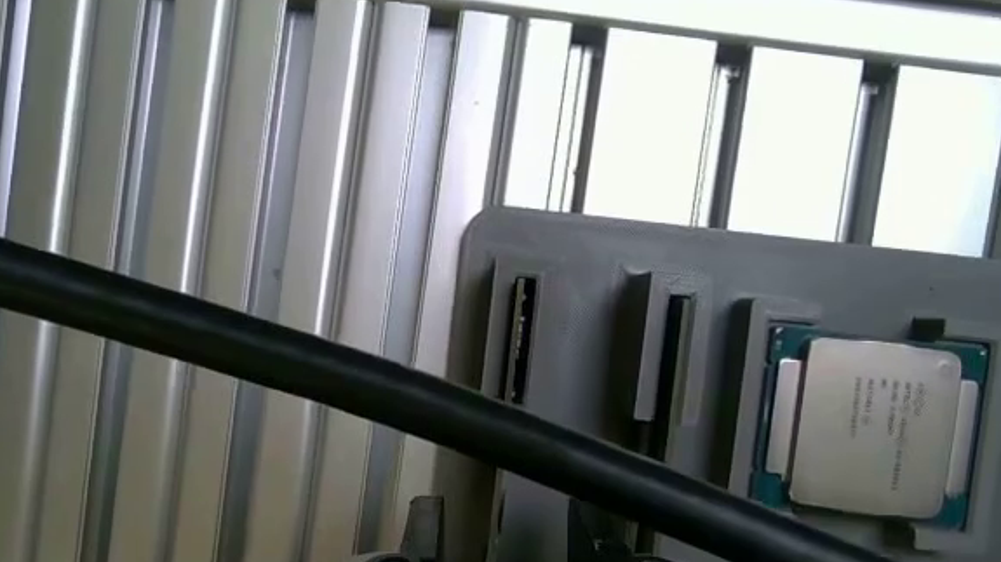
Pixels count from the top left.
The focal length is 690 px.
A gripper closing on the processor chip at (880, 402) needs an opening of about 1.5 in.
